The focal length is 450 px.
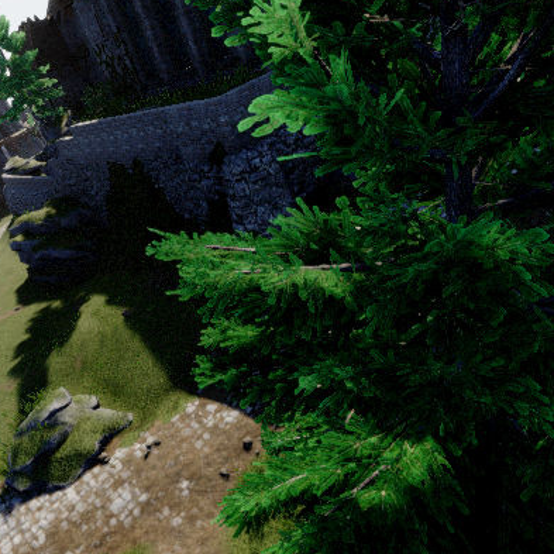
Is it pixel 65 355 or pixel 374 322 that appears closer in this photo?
pixel 374 322

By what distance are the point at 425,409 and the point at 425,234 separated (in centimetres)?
63

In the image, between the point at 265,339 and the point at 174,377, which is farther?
the point at 174,377

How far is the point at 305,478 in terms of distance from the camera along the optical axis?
267 cm

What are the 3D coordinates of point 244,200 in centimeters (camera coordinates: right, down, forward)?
(-125, -277, 1740)

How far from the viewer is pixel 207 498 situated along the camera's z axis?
11.2m

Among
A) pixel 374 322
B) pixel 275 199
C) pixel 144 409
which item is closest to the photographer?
pixel 374 322

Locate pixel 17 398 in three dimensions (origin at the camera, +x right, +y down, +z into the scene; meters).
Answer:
(-11.07, 5.20, 18.36)

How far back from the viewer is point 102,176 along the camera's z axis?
1032 inches

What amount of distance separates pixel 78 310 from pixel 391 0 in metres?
22.6

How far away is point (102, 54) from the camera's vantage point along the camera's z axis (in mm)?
28212

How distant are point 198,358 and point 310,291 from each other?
235cm

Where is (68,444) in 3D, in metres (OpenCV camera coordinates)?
(-6.97, 5.61, 14.24)

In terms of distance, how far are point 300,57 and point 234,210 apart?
15374 millimetres

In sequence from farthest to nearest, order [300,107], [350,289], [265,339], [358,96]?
1. [265,339]
2. [350,289]
3. [358,96]
4. [300,107]

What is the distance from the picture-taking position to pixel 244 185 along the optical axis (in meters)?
17.2

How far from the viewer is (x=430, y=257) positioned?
5.76ft

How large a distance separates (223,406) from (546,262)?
13063 mm

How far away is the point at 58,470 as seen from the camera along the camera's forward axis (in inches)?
537

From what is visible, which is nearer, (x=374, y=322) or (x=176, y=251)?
(x=374, y=322)

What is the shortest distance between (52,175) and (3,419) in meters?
20.1

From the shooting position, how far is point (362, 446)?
291 cm

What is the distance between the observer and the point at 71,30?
34640mm
